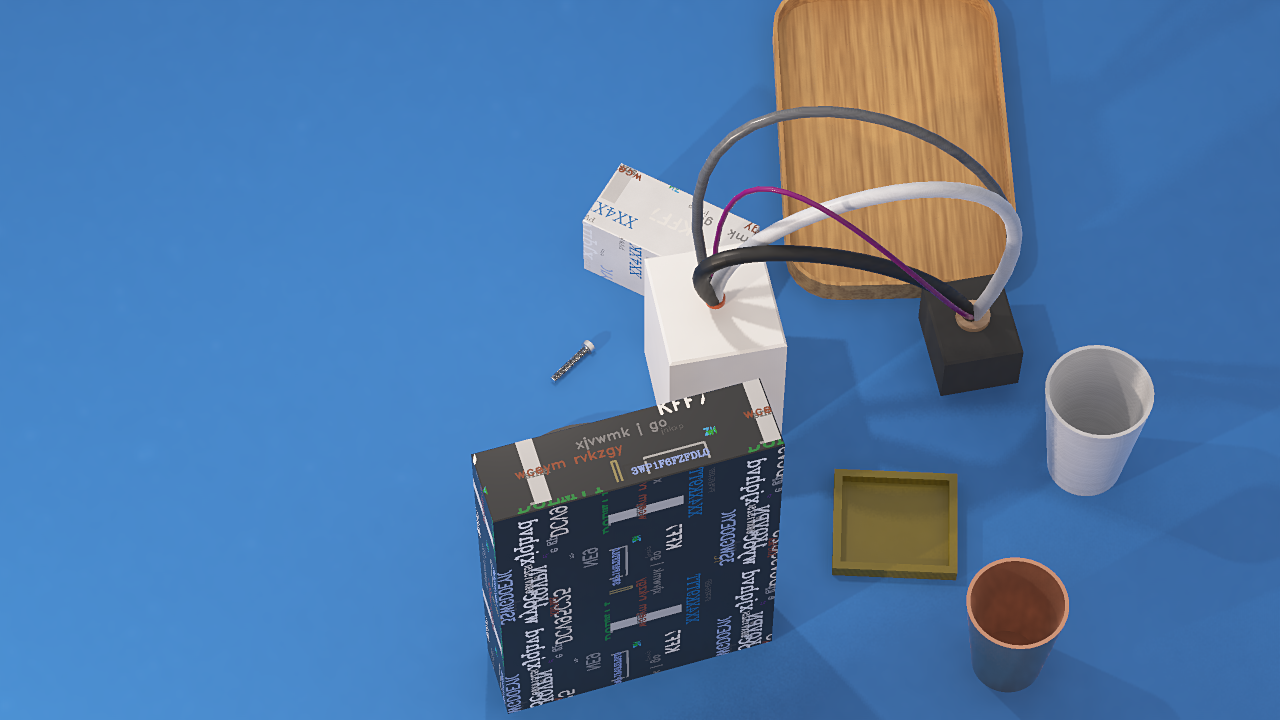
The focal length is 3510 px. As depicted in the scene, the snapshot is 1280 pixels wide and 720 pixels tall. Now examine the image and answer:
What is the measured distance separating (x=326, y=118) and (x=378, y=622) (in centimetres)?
47.7

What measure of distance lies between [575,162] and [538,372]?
0.206m

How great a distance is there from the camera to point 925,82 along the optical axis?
295.6 centimetres

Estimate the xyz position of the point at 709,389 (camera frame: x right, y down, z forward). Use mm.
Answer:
(53, 23, 2694)

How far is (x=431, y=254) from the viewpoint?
113.02 inches

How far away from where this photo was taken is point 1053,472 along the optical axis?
9.016 feet

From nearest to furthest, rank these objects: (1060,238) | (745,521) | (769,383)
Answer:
1. (745,521)
2. (769,383)
3. (1060,238)

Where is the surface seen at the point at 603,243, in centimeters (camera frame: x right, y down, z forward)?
(-2.9, -9.3, 281.4)

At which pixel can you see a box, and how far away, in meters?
[630,544], 2.484 meters

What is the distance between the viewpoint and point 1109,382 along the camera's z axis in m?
2.721

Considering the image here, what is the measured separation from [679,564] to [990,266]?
0.473 metres

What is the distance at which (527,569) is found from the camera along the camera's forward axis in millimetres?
2469

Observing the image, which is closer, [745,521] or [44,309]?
[745,521]

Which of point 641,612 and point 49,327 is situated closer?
point 641,612

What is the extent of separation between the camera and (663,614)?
2592mm

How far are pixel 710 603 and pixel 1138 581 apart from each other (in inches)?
13.86

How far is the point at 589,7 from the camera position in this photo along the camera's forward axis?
3.001 meters

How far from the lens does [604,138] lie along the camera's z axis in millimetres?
2930
